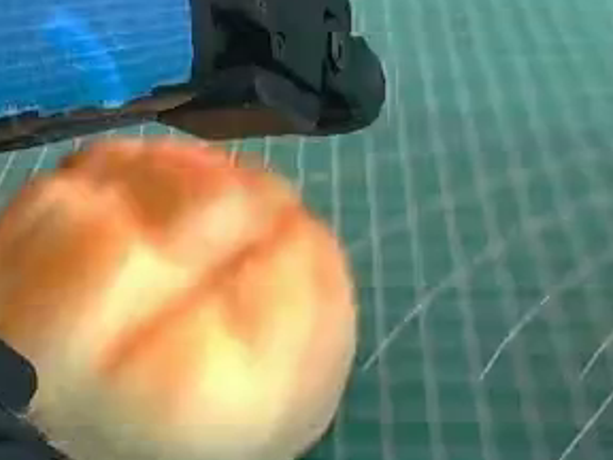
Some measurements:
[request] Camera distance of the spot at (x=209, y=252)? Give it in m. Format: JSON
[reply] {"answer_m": 0.149}
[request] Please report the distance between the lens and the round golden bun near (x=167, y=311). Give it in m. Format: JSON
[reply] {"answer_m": 0.141}
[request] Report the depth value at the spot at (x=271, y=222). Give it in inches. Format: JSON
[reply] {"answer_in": 6.2}
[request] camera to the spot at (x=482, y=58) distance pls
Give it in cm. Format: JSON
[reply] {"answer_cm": 28.3}
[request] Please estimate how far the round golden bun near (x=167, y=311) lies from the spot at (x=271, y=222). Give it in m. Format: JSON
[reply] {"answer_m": 0.029}
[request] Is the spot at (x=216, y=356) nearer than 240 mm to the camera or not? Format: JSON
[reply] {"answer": true}
